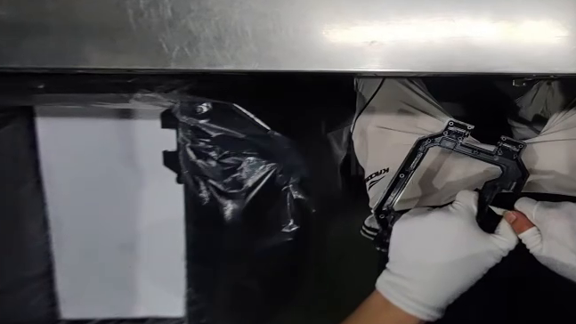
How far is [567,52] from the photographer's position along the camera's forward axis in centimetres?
15.6

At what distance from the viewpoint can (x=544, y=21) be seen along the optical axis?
15.8 centimetres

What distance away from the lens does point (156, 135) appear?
26.75 inches

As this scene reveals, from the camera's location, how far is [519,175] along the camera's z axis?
0.282 metres

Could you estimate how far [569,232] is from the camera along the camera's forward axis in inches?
8.45

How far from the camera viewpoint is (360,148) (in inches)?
20.12

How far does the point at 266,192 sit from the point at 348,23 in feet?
1.017

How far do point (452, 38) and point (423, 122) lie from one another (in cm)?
25.9

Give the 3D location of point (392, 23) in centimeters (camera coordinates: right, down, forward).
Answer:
(5.6, -14.0, 22.3)

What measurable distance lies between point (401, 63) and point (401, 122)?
0.239 metres

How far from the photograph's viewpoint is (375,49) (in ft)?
0.777

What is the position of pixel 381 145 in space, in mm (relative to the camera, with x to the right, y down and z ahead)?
(105, -19, 468)

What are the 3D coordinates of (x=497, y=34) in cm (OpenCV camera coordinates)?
(13.2, -12.6, 18.2)

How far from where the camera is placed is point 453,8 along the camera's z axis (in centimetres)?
19.3

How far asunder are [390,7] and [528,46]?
12.3cm

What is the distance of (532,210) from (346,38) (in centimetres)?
27.7

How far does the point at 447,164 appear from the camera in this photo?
403mm

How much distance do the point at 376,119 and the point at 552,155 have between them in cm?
27.9
